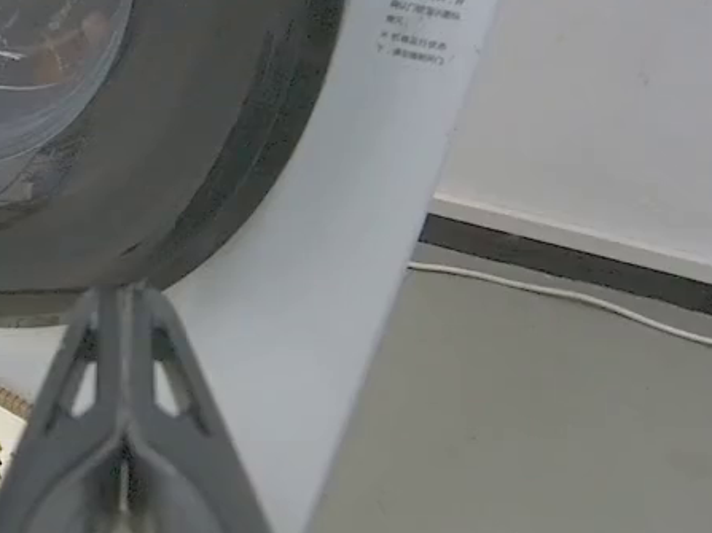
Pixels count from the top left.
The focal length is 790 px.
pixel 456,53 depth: 36.8 centimetres
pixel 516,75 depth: 93.8 centimetres
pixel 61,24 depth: 40.4 centimetres
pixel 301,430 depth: 52.3 centimetres
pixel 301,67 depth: 33.1 centimetres
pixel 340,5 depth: 31.3 centimetres
